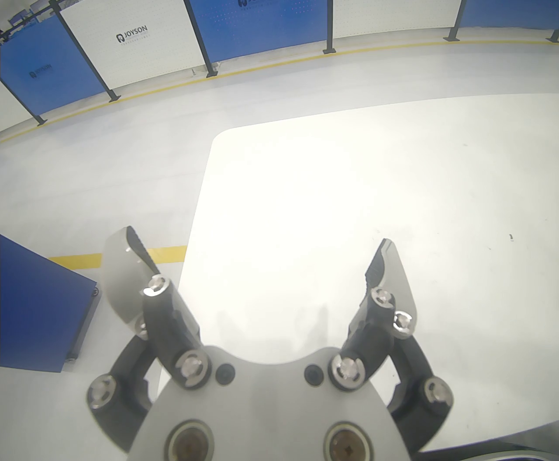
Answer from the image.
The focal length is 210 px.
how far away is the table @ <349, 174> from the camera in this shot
38 centimetres
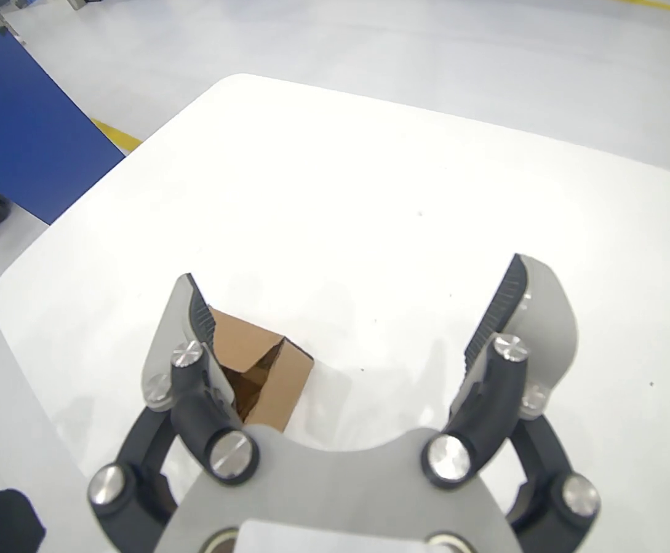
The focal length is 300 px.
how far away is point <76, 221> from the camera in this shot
45 centimetres
